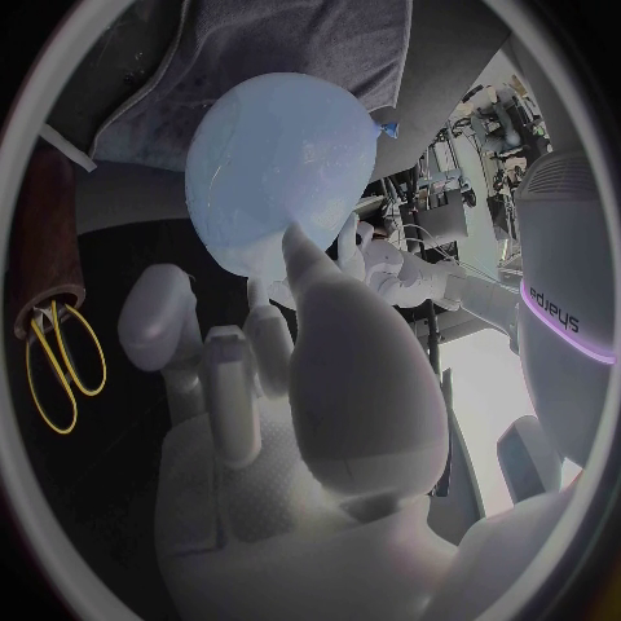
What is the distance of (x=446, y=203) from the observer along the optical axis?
102.1 centimetres

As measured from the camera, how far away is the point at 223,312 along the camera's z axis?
0.685m

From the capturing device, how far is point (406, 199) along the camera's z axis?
0.672 meters

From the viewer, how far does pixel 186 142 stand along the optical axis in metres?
0.142

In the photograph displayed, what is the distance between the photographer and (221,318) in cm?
67.5

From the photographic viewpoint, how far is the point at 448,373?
1.628 ft

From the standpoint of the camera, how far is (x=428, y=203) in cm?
109.7
